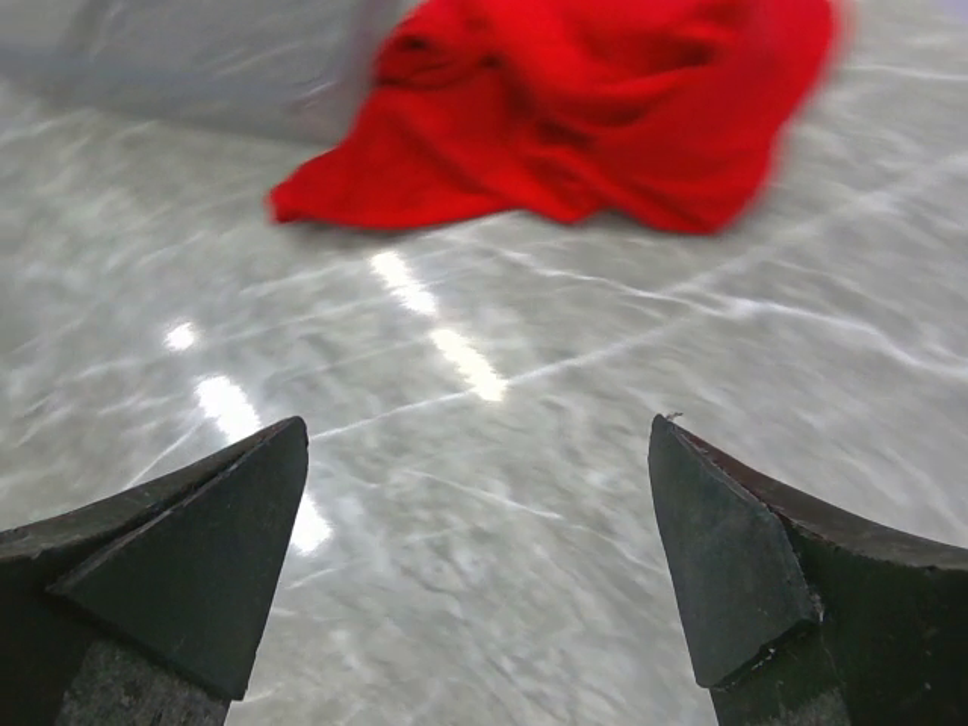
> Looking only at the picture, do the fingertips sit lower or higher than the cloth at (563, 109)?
lower
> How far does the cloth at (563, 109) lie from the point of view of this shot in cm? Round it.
34
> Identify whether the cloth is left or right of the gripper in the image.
right
